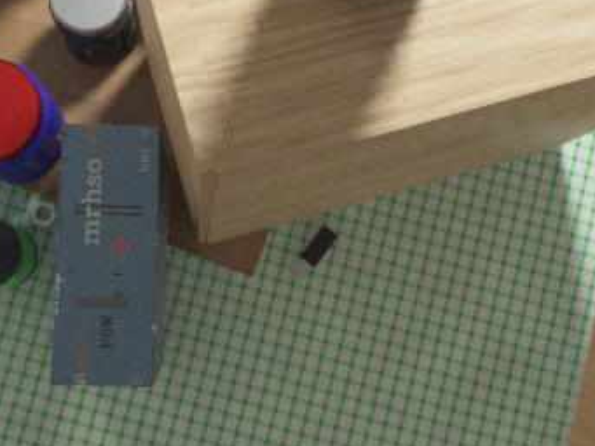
> If you stretched a string from the point at (327, 382) straight to the plug at pixel (314, 253), how long would it be? Reply in plain English.
Straight-line distance, the point at (327, 382) to the plug at pixel (314, 253): 0.108 metres.
> Tell me the distance between the camera and the plug at pixel (314, 253). Answer in a sentence.
Relative to the camera, the plug at pixel (314, 253) sits at a depth of 0.798 metres.
> How far does the point at (23, 258) lie from the point of view of this shot? Answer in a sentence.
From the viewpoint of this photo, the point at (23, 258) is 0.723 metres away.
> how far is the point at (555, 338) from the point at (129, 67) in real life
Answer in a sentence.
The distance from the point at (129, 67) to the point at (555, 338) is 0.428 metres.
> Find the depth of the point at (327, 382). Answer in a sentence.
From the viewpoint of this photo, the point at (327, 382) is 0.806 metres away.
> Between the point at (161, 14) and the point at (30, 180), how much farther out is the latter? Answer in a sentence.
Compared with the point at (161, 14), the point at (30, 180) is farther from the lens by 0.428 metres.
> What depth does the camera see the point at (129, 67) at? Answer in a sentence.
The camera sees the point at (129, 67) at a depth of 0.807 metres.
